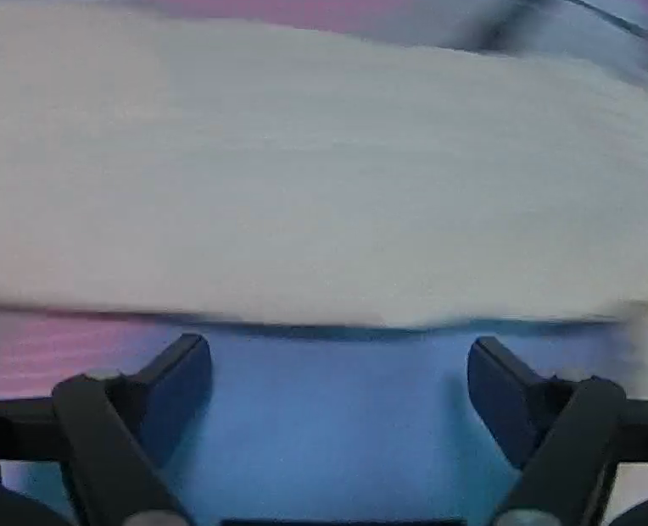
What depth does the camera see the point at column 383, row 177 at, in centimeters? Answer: 22.2
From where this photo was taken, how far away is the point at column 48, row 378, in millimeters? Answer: 156
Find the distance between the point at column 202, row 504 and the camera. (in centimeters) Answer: 14.6
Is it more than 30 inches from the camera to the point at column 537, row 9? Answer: no
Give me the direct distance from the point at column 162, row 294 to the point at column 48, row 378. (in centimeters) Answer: 4.1
